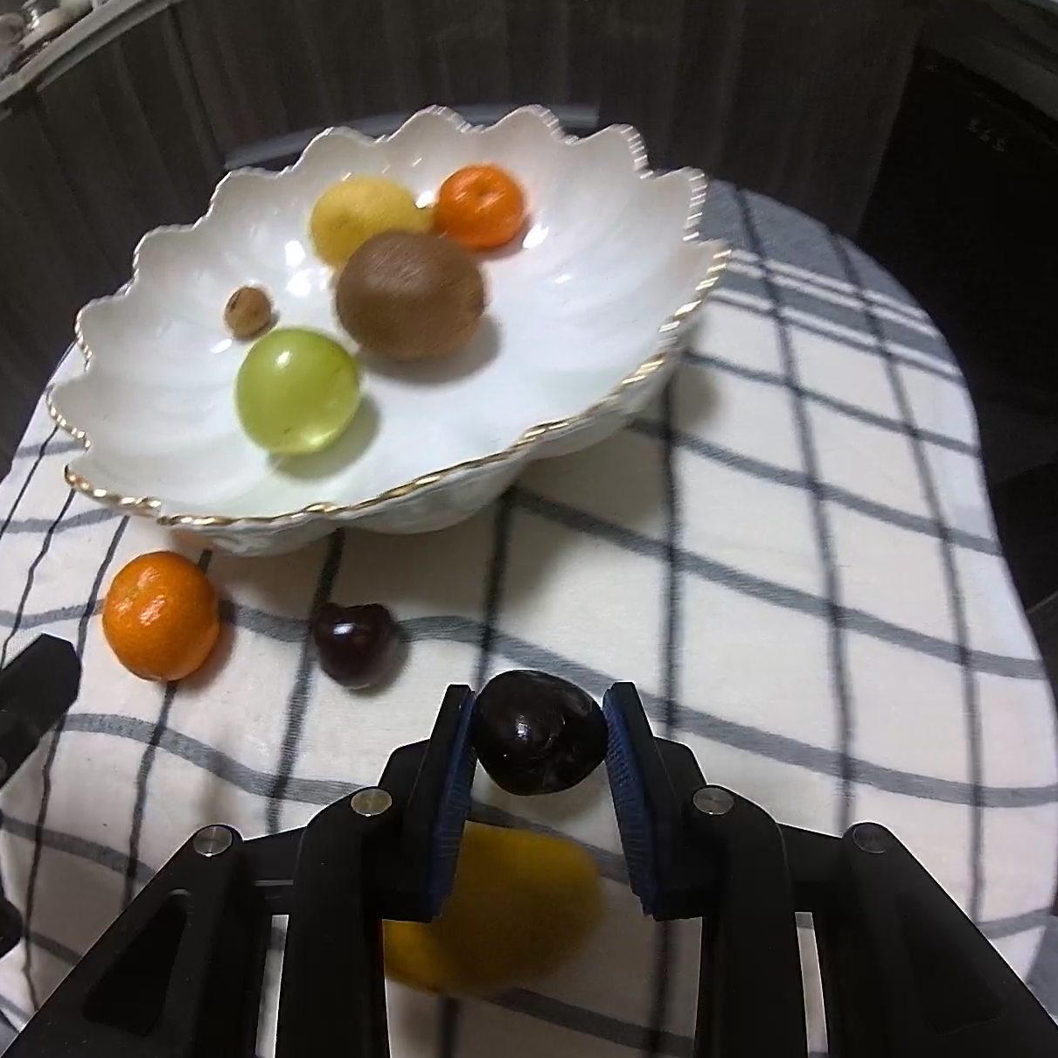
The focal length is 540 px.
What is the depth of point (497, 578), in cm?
18.2
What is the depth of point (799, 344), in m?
0.232
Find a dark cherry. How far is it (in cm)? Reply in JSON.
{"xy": [540, 733], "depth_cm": 10.1}
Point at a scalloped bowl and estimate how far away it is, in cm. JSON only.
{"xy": [617, 244], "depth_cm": 21.9}
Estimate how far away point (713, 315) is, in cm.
24.1
